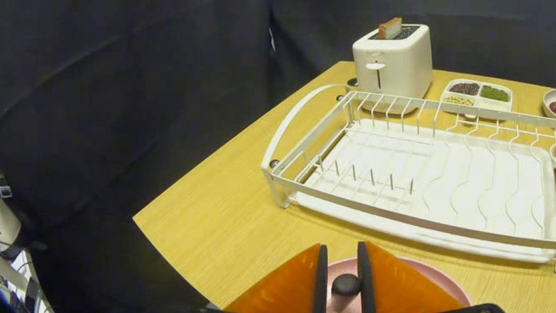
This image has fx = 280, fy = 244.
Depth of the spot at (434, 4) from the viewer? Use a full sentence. From the lens, the spot at (434, 4) is about 55.7 centimeters away.
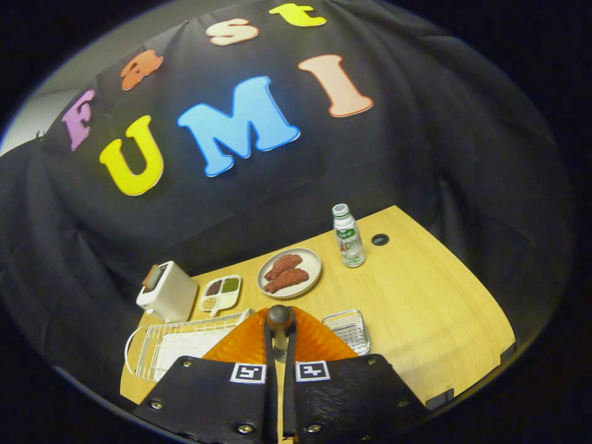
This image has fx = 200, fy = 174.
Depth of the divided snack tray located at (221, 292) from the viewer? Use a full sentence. From the lens, the divided snack tray located at (221, 292) is about 59.4 centimeters away.
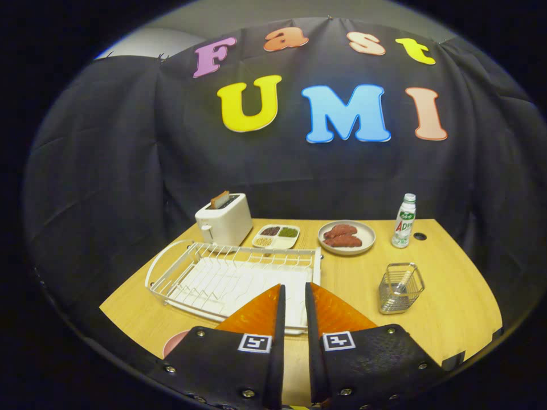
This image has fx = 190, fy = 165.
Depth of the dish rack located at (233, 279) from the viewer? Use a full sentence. From the lens, the dish rack located at (233, 279) is about 46.2 centimeters away.
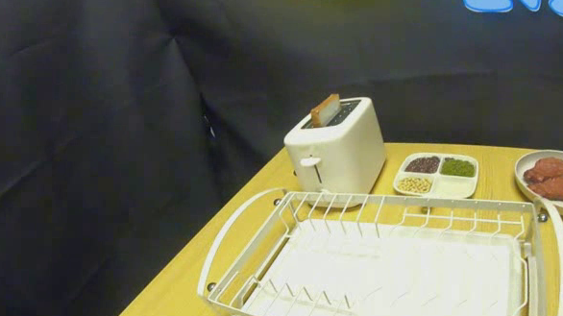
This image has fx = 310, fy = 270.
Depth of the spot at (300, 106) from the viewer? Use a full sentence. From the lens, the spot at (300, 106) is about 90.6 centimeters away.
